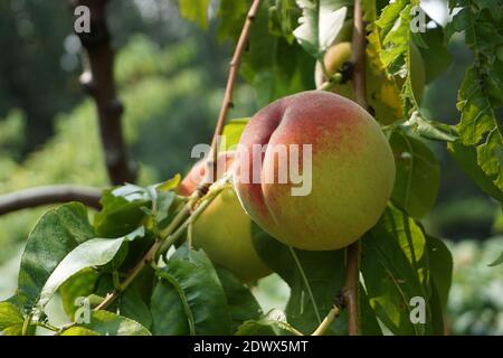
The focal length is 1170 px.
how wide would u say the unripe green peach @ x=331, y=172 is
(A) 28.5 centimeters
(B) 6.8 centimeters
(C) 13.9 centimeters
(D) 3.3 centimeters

B

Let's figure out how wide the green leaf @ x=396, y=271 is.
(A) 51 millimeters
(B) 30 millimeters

B

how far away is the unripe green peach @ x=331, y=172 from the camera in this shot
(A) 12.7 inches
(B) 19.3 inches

B

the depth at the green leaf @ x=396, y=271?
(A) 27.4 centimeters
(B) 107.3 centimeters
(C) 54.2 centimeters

C

